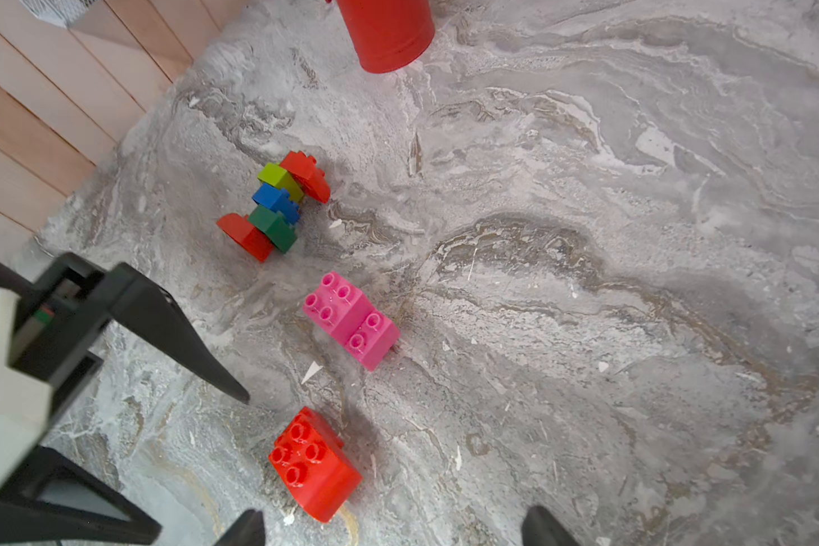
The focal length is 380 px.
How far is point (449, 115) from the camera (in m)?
0.362
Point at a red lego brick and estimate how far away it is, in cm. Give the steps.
Position in the image: (307, 456)
Edges: (286, 429), (344, 501)
Apparent size = √((344 − 286)² + (501 − 429)²) = 92 px
True size ≈ 5.2 cm
Distance = focal length × true size ÷ apparent size = 380 × 5.2 ÷ 92 = 21.5 cm
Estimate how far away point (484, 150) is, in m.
0.328
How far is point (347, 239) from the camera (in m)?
0.341
